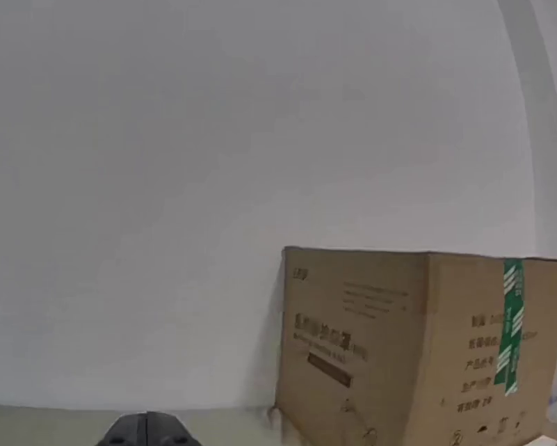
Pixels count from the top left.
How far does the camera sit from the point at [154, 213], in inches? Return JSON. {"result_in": 41.7}
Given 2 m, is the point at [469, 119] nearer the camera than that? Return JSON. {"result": true}
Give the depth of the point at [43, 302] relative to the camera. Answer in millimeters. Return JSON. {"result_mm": 916}
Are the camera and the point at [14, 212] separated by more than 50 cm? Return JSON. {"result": true}
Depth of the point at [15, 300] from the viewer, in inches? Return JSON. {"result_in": 34.8}
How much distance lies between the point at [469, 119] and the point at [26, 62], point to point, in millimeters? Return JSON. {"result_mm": 1650}
